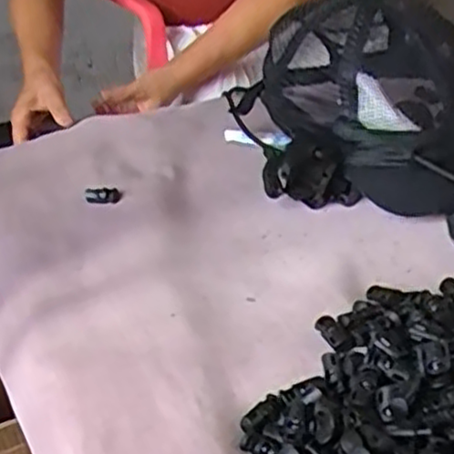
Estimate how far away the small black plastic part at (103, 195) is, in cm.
58.2
